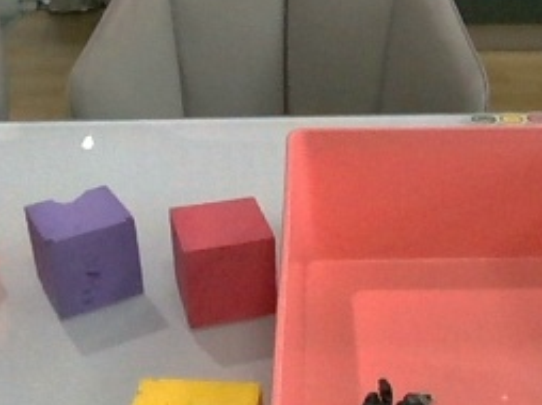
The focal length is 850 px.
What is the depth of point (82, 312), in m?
0.573
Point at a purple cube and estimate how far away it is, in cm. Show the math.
Position in the image: (84, 241)
Endpoints: (74, 202), (100, 305)
Size in the image = √((100 − 74)² + (305 − 202)²) = 106 px
Physical size ≈ 7.2 cm
Distance = focal length × physical size ÷ size in the image = 850 × 7.2 ÷ 106 = 57.7 cm
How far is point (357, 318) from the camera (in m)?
0.559
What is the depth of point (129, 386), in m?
0.513
